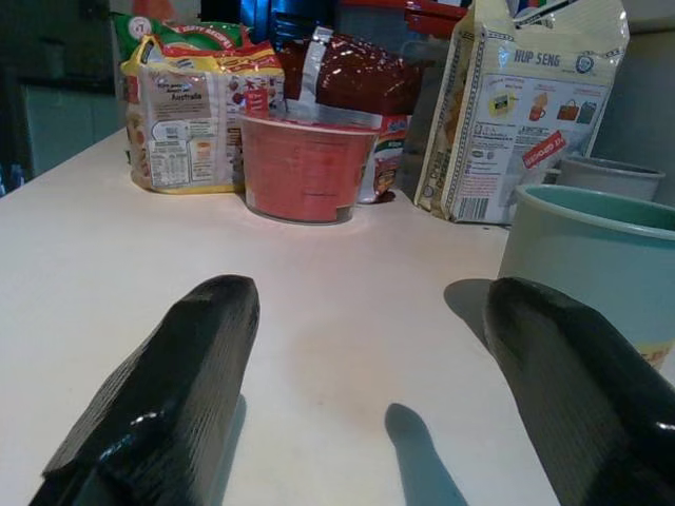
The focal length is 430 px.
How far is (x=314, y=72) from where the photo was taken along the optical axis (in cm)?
43.5

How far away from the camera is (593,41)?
15.76 inches

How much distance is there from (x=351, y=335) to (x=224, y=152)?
10.77 inches

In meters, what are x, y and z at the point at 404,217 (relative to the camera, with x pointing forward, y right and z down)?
(0.433, 0.063, -0.034)

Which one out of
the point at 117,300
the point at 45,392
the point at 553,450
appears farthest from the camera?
the point at 117,300

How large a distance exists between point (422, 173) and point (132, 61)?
0.990ft

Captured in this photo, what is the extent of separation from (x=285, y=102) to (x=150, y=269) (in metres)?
0.262

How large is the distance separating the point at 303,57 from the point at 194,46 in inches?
4.70

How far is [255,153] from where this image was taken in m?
0.357

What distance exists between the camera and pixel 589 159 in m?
0.423

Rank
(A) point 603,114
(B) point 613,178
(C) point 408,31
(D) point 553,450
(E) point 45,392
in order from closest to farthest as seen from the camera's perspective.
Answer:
(D) point 553,450
(E) point 45,392
(B) point 613,178
(A) point 603,114
(C) point 408,31

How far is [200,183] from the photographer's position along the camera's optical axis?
415 mm

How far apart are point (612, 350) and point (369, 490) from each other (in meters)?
0.092

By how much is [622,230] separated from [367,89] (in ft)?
1.048

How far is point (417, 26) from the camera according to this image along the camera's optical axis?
0.472 meters

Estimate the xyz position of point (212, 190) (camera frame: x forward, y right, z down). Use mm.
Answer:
(423, -128, -60)

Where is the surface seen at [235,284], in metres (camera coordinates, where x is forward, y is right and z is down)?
(0.095, -0.024, 0.007)

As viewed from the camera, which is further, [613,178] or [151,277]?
[613,178]

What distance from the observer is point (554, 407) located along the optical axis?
0.245ft

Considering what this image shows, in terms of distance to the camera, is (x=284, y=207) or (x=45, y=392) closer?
(x=45, y=392)

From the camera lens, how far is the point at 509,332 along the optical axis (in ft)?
0.304

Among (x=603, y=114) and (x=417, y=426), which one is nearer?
(x=417, y=426)

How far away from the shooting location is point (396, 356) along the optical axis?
7.82 inches
